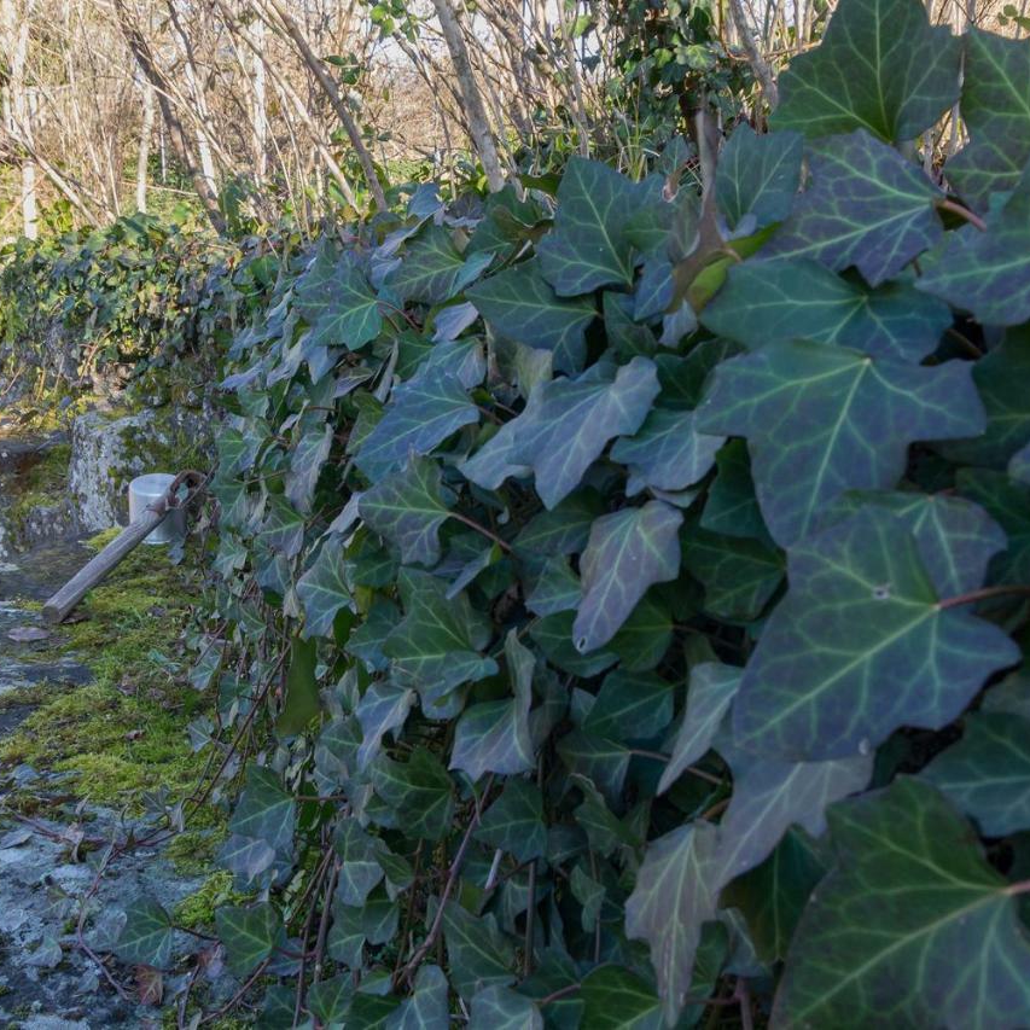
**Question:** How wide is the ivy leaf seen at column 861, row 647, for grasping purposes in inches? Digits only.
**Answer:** 2.8

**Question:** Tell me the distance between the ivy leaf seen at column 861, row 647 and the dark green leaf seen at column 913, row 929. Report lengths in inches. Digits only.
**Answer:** 2.6

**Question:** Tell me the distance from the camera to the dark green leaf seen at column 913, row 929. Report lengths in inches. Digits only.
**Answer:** 13.1

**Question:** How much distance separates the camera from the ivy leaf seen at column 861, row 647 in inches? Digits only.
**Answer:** 13.7

